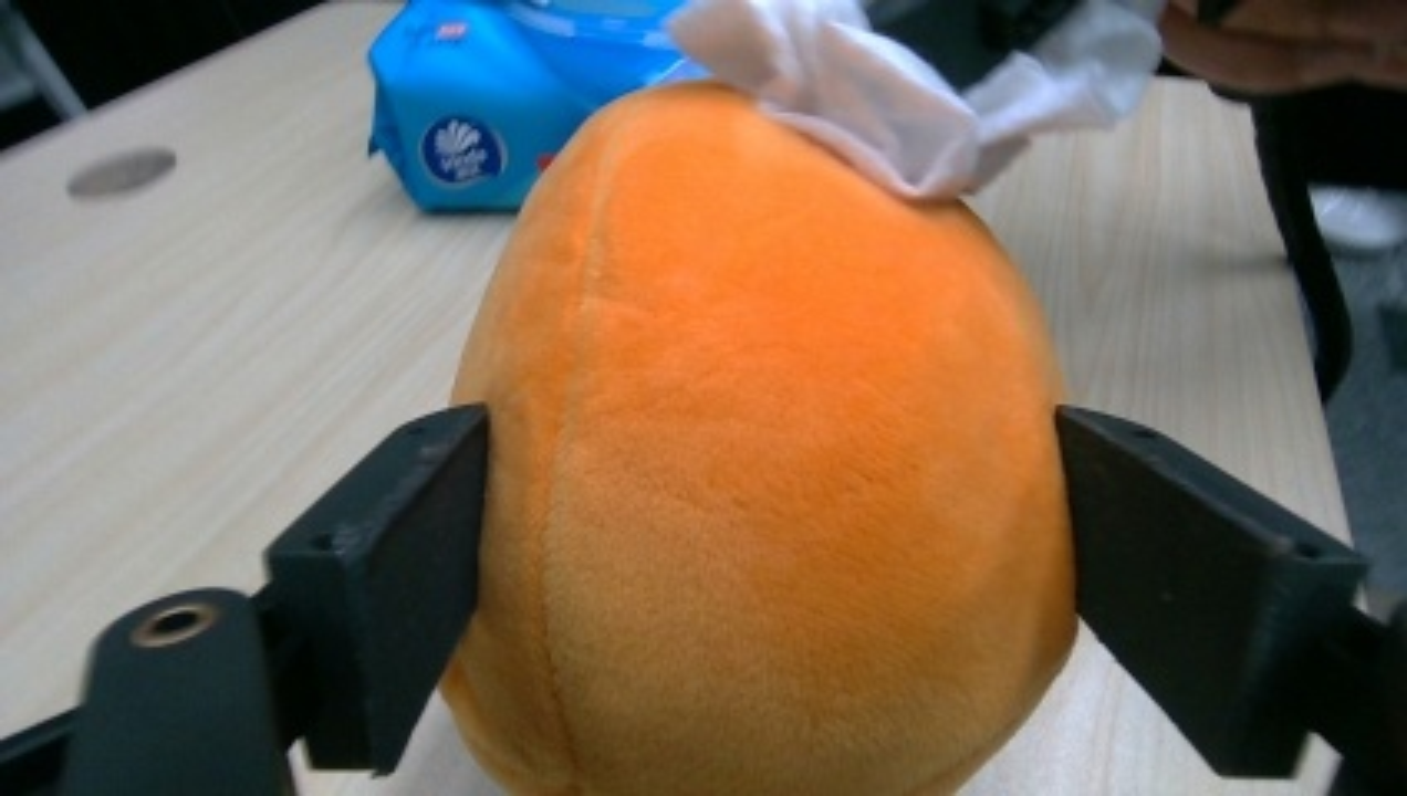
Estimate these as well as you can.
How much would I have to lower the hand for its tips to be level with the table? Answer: 8.0 cm
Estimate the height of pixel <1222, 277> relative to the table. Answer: 0.0 cm
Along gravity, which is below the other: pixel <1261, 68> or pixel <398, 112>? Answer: Pixel <398, 112>
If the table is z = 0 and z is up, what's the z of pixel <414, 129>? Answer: 4.2 cm
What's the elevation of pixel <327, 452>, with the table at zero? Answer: 0.0 cm
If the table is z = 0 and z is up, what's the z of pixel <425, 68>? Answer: 6.2 cm
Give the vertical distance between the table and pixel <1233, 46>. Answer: 10.0 cm
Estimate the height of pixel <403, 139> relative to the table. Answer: 3.7 cm
